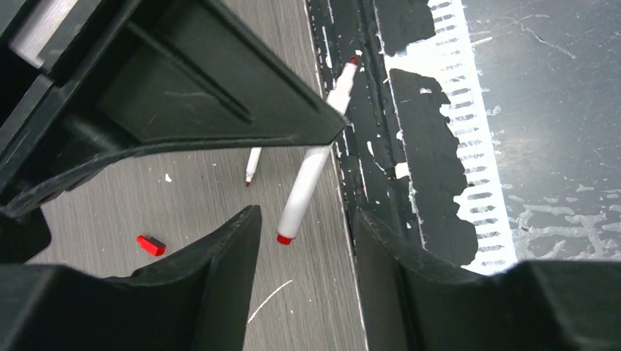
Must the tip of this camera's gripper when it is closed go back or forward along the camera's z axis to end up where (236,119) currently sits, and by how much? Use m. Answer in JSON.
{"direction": "back", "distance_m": 0.031}

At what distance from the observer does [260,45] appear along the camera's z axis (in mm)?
109

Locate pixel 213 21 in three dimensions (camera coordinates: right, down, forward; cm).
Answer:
(-3.3, -5.3, 10.6)

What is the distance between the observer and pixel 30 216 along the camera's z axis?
15.2 centimetres

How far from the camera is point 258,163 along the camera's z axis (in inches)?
12.57

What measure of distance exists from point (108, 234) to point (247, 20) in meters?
0.299

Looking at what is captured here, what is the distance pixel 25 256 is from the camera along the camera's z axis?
14.8cm

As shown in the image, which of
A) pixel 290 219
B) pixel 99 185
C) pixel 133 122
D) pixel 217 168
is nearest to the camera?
pixel 133 122

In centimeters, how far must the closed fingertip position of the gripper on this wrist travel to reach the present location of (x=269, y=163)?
17.4

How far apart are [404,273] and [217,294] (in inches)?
1.79

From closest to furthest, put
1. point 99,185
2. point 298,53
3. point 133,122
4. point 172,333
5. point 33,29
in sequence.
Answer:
point 172,333, point 33,29, point 133,122, point 298,53, point 99,185

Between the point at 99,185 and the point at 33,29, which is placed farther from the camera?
the point at 99,185

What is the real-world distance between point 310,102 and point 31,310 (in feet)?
0.340

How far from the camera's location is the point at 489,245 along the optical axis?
0.254 metres

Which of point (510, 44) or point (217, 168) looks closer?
point (510, 44)

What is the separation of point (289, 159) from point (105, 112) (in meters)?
0.208

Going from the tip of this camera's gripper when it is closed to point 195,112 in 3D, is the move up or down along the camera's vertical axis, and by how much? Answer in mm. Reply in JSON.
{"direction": "up", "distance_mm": 42}

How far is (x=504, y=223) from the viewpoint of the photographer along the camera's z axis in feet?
0.822

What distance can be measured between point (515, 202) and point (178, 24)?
0.857 feet

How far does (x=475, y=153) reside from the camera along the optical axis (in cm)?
25.7

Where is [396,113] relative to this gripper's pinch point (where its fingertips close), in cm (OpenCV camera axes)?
(7.8, -7.4, 12.9)

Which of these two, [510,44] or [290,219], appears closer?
[290,219]

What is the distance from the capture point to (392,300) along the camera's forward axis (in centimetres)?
7.7

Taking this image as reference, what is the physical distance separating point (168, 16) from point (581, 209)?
0.293 m

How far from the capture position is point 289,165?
0.310 m

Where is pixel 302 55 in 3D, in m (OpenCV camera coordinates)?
(-0.007, -0.117, 0.305)

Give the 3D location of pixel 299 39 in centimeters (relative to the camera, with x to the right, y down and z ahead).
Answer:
(-1.1, -13.4, 30.6)
